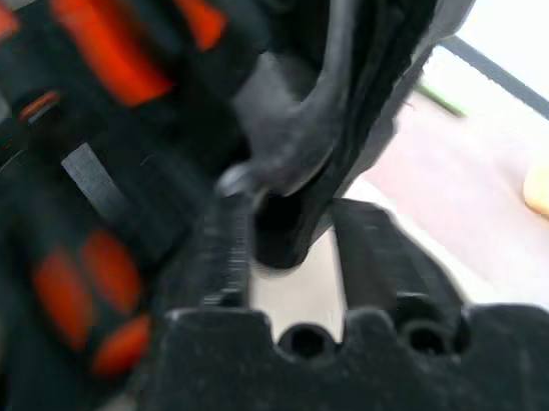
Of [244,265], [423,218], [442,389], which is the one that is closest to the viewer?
[442,389]

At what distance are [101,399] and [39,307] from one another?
0.037 m

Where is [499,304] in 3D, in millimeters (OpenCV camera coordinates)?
(39, 17, 70)

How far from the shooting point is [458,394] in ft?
0.178

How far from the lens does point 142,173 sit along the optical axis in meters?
0.147

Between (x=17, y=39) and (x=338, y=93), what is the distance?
0.139 m

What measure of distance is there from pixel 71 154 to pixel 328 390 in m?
0.135

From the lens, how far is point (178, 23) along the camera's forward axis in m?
0.149

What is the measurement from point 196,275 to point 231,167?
6.5 cm

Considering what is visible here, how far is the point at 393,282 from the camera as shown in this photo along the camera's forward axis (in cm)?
8.0

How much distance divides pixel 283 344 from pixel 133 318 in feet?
0.266

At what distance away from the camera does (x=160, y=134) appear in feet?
0.502

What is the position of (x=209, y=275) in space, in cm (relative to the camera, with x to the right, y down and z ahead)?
(-1.3, 1.3, 7.7)

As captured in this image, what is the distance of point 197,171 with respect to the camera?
0.150m

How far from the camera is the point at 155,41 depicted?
0.151m

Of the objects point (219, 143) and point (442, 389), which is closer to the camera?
point (442, 389)

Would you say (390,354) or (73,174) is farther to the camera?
(73,174)

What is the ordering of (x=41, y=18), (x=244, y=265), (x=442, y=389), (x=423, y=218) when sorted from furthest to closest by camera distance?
(x=423, y=218), (x=41, y=18), (x=244, y=265), (x=442, y=389)

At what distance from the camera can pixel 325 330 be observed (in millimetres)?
69

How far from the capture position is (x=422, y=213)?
0.298 m

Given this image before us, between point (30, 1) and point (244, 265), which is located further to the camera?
point (30, 1)

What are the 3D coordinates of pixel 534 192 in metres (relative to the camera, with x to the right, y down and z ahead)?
(0.224, -0.011, 0.345)

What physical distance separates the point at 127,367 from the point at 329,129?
0.099m
